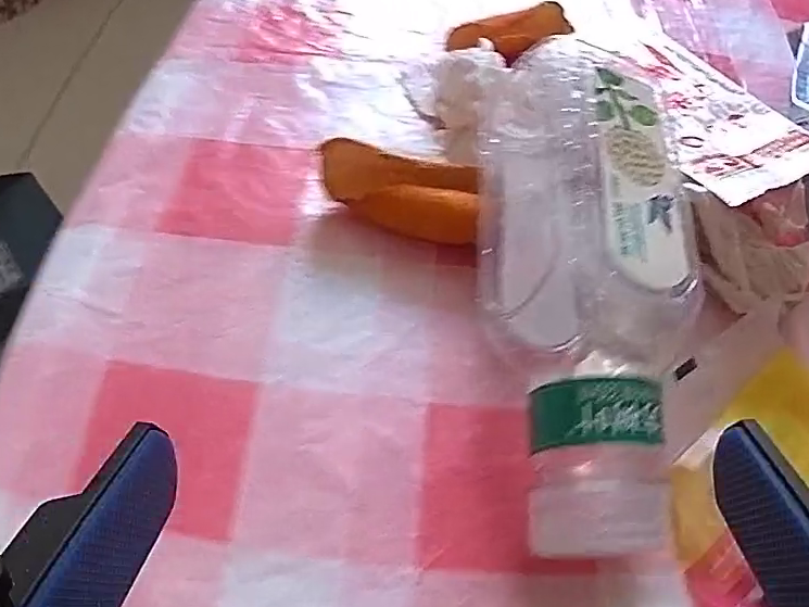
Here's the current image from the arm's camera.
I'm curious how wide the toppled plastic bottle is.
Something like 66 mm.
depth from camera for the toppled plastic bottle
180 mm, roughly.
